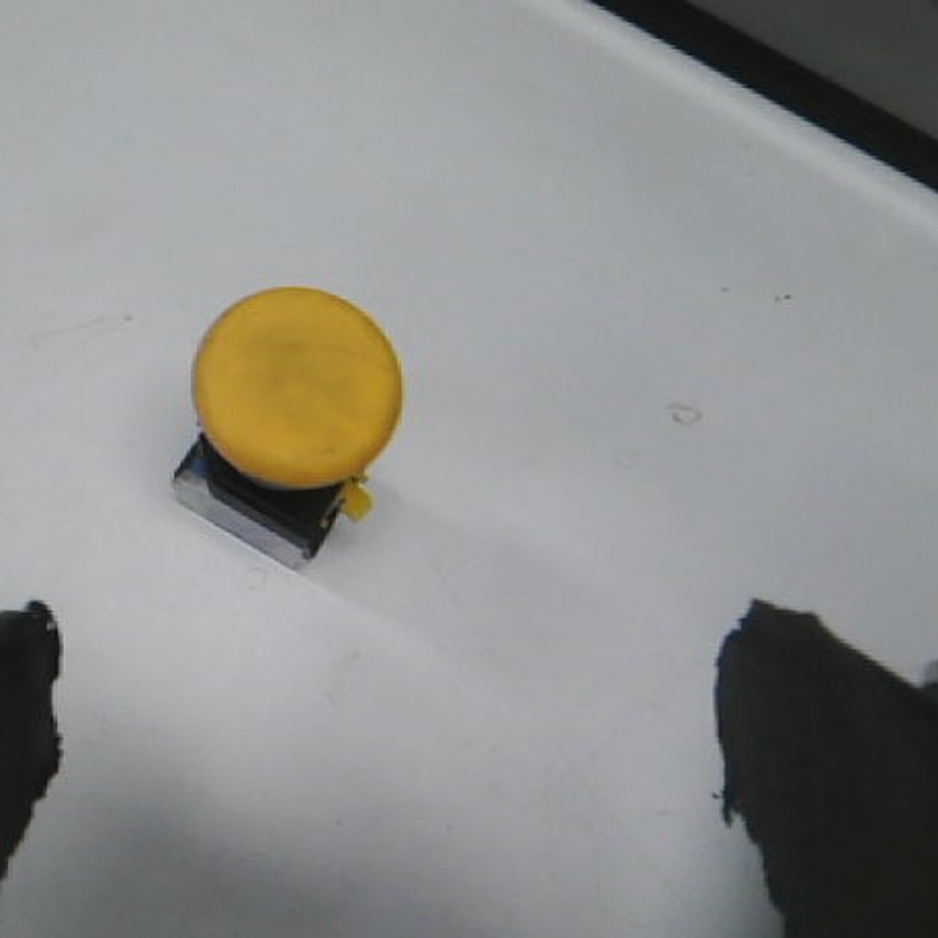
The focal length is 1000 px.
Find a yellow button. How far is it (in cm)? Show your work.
Position in the image: (295, 369)
Edges: (193, 388), (400, 388)
Size in the image = 400 - 193 = 207 px
True size: about 3.7 cm
Distance = focal length * true size / size in the image = 1000 * 3.7 / 207 = 17.9 cm
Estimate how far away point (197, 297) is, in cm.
25.9
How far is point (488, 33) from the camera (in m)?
0.307
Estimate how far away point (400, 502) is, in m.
0.252
